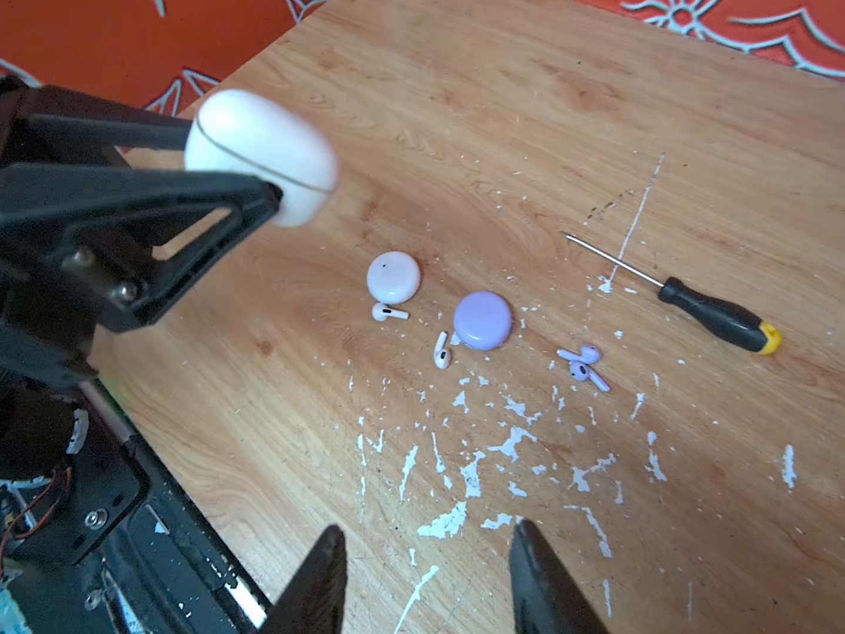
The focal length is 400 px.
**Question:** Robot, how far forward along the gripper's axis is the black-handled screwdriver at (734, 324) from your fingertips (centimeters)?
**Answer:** ~20.8 centimeters.

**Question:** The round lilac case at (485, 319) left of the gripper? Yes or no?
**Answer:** No.

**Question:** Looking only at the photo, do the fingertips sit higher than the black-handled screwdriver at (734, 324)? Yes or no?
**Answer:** No.

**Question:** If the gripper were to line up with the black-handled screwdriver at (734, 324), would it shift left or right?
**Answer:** Right.

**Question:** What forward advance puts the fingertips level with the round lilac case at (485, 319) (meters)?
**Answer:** ~0.234 meters.

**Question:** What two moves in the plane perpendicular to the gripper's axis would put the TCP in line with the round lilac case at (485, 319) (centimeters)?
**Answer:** 4.9 centimeters right; 6.6 centimeters down.

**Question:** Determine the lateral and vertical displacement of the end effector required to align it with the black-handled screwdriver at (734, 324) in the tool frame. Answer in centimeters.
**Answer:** 23.9 centimeters right; 5.8 centimeters down.

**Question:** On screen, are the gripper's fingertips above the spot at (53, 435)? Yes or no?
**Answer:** No.

